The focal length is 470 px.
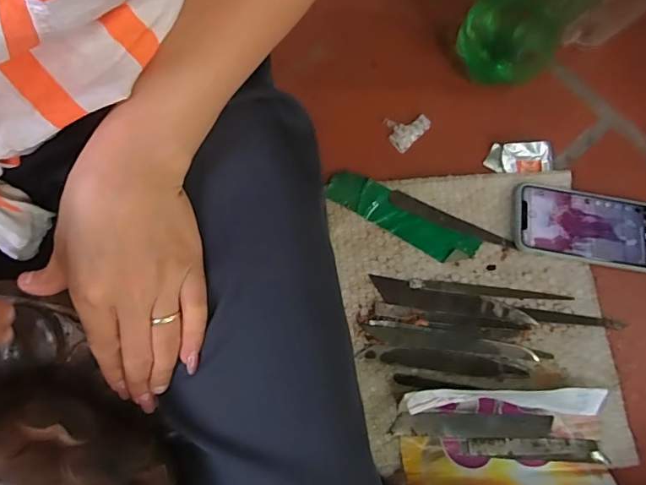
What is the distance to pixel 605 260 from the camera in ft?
1.685

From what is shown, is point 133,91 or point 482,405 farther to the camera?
point 482,405

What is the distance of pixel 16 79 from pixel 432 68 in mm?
476

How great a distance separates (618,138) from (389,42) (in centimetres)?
29.1

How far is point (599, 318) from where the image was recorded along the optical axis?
50.6cm

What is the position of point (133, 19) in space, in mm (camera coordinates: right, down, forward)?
(-103, -121, 247)

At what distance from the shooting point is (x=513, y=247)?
519 millimetres

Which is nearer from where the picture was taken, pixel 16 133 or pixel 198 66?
pixel 16 133

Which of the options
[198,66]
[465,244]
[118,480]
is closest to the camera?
[118,480]

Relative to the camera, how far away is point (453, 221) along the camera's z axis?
0.522m

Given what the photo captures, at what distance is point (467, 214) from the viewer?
52.5 cm

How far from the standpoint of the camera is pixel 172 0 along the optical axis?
0.255 m

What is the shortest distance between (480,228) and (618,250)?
0.463 feet

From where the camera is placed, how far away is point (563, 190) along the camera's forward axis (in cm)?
53.4

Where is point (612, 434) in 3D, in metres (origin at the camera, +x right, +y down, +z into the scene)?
(0.276, 0.184, 0.474)

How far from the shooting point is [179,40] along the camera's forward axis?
0.259 meters

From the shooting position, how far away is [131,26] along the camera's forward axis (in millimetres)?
247

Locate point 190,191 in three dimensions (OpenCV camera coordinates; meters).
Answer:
(-0.080, -0.031, 0.278)

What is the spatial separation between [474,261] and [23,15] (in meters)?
0.451

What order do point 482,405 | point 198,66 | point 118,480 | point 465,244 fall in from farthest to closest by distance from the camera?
point 465,244, point 482,405, point 198,66, point 118,480

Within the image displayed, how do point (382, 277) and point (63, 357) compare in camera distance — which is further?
point (382, 277)

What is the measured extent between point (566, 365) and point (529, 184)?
191 mm

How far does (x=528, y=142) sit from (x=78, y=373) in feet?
1.657
